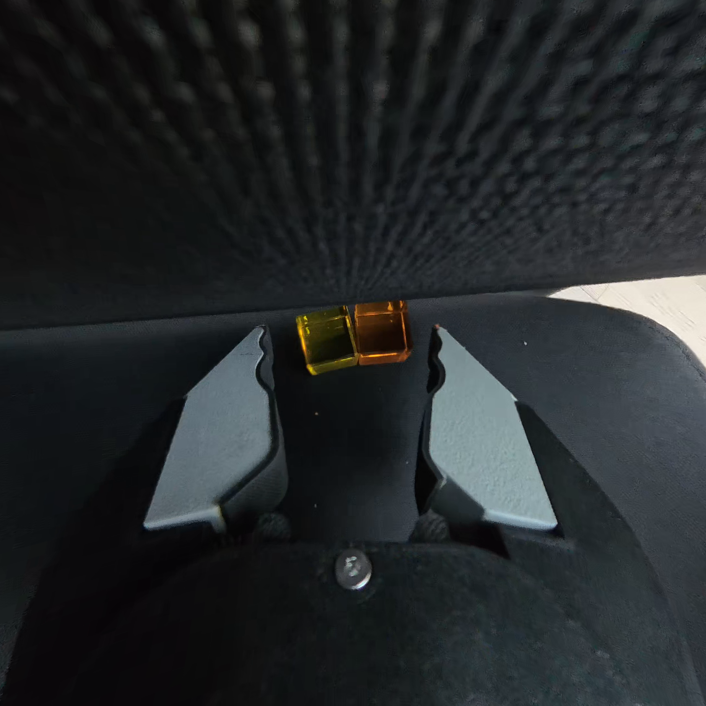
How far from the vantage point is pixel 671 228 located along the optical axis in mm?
79

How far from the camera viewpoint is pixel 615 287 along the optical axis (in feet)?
2.085

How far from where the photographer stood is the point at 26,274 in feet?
0.249

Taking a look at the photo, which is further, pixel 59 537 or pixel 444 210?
pixel 59 537

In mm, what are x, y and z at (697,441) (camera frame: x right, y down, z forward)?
(167, 43, 150)

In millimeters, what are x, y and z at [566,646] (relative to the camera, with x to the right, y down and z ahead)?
(29, 40, 42)

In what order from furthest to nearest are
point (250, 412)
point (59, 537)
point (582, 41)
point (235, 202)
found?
1. point (59, 537)
2. point (250, 412)
3. point (235, 202)
4. point (582, 41)

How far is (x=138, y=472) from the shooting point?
68 mm

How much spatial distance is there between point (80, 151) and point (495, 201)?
0.070m

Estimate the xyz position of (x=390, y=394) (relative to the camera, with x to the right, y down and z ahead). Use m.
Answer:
(0.019, 0.022, 0.159)

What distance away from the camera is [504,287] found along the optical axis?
0.115 metres

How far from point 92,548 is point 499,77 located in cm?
9.6

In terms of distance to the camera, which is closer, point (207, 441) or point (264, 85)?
point (264, 85)

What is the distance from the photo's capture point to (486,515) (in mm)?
61

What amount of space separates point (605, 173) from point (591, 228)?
0.024 m

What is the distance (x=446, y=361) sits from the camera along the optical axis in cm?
10.7

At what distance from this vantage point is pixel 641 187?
0.061 meters

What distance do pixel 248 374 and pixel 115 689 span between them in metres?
0.071

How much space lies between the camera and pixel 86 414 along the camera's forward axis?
0.149 m

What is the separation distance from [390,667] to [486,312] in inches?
6.26

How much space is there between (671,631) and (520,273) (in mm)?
89

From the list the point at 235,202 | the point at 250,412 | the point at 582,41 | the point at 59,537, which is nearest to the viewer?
the point at 582,41

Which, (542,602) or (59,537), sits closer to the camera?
(542,602)
